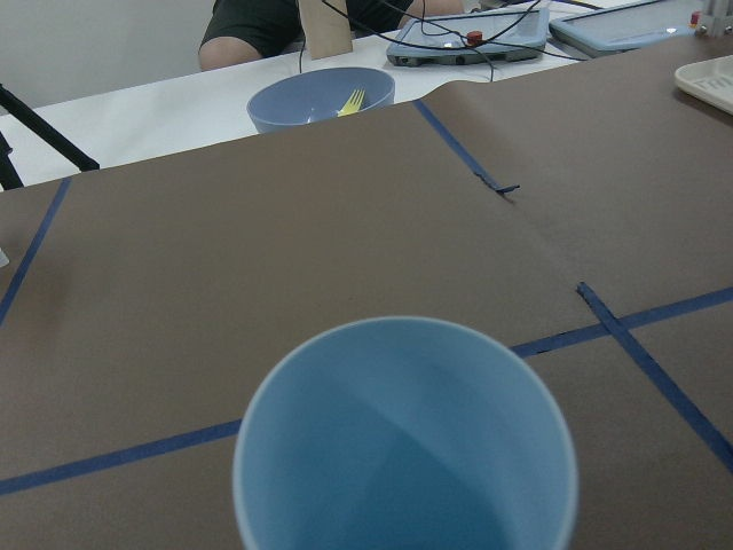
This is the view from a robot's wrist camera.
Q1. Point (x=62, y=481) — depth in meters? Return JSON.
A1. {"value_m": 0.28}

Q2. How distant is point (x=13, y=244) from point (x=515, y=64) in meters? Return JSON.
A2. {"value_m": 0.82}

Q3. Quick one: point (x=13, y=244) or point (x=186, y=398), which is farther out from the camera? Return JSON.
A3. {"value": "point (x=13, y=244)"}

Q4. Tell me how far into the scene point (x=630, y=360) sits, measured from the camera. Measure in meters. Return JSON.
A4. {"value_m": 0.29}

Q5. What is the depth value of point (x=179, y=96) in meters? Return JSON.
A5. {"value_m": 1.07}

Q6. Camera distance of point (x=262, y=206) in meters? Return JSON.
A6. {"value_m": 0.48}

